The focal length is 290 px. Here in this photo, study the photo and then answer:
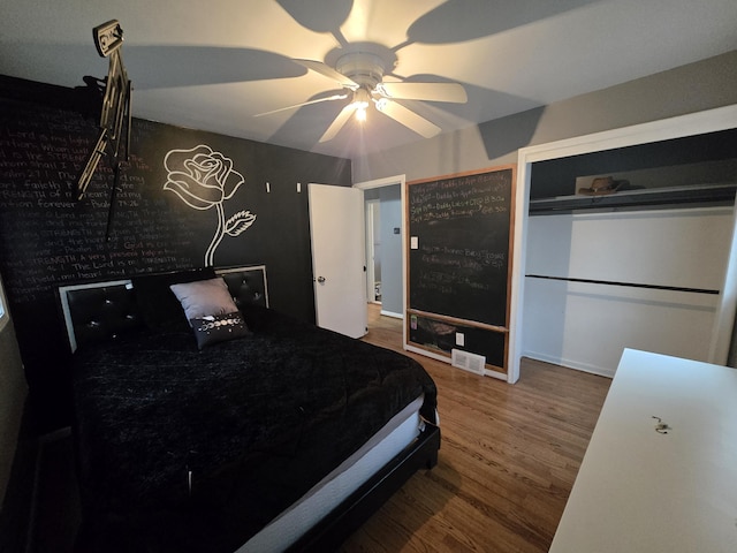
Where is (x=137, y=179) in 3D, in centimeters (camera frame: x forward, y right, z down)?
(238, -189, -80)

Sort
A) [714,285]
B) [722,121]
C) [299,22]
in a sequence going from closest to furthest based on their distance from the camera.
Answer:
[299,22] < [722,121] < [714,285]

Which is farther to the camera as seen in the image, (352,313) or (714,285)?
(352,313)

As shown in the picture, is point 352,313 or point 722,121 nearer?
point 722,121

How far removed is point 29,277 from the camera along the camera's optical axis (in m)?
2.00

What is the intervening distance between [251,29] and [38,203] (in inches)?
76.4

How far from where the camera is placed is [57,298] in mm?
2027

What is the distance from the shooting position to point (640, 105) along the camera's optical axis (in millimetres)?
1944

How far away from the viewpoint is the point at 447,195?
301 centimetres

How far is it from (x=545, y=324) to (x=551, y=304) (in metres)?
0.23

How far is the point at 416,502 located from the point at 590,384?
2.17 m

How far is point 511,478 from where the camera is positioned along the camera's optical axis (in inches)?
68.4

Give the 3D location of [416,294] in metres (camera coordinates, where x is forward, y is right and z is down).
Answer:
(3.46, 0.57, 0.21)

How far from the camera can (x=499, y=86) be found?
2016 millimetres

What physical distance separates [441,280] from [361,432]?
2.14m

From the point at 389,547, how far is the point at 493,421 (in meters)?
1.25

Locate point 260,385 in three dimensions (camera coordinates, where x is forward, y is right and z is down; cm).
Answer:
(145, -54, 54)

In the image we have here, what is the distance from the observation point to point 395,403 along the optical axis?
1.50 meters

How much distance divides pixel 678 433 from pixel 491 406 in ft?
5.16

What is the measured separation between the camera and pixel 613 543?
64 cm

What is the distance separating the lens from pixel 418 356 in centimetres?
347

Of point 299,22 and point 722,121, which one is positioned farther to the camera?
point 722,121

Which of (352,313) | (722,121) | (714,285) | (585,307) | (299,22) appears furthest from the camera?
(352,313)
